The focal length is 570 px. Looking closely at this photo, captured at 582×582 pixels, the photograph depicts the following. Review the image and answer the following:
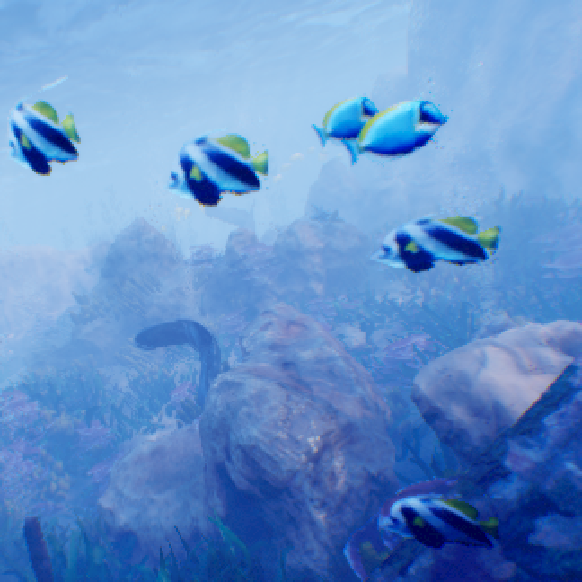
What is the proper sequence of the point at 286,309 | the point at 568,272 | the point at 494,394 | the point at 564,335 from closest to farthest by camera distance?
the point at 494,394 → the point at 564,335 → the point at 286,309 → the point at 568,272

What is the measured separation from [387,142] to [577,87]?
78.7 ft

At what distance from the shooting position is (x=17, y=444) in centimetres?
1125

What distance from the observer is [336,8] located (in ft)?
110

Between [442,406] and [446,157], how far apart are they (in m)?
23.5

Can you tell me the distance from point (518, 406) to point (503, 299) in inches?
317

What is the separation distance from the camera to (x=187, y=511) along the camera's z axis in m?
8.19

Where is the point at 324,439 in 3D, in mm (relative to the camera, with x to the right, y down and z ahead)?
(384, 1953, 7530)

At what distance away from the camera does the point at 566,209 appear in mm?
17109

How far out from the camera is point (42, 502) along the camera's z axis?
428 inches

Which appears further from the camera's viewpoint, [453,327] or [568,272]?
[568,272]

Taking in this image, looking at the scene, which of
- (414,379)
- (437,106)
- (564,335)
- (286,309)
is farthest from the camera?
(437,106)

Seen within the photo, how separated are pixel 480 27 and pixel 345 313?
1676cm

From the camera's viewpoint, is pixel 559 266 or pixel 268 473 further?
pixel 559 266

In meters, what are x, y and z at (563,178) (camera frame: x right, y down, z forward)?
(9.78, -3.99, 24.35)

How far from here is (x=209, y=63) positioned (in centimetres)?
3601

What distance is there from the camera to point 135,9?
2342 cm

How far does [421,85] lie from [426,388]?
2517cm

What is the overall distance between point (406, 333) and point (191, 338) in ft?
17.6

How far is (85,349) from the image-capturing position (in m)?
17.0

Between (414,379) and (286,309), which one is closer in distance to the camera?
(414,379)

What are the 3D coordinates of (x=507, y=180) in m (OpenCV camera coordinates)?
(8.41, -4.28, 26.03)

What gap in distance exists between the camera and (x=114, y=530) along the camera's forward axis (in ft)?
28.4
